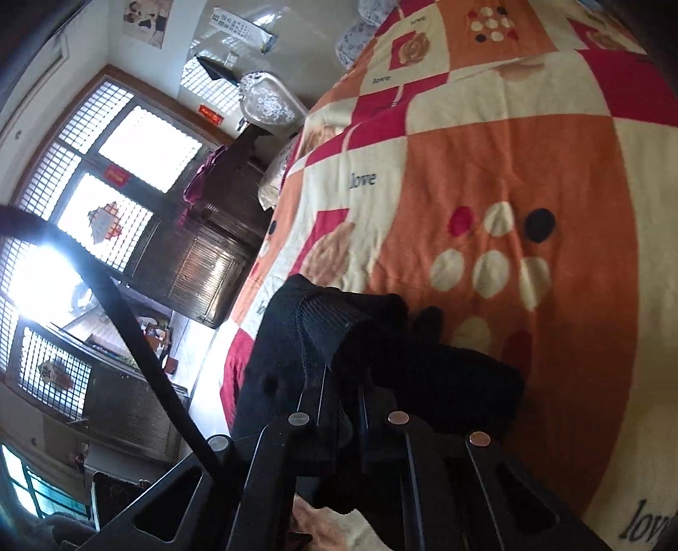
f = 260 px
The Euclidean distance from the pants at pixel (445, 382) to the dark wooden cabinet at pixel (204, 263) measures 2.594 m.
Measured from the camera, the dark wooden cabinet at pixel (204, 263) is 2.281 m away.
The nearer to the camera, of the white chair at pixel (267, 102) and point (293, 187), is point (293, 187).
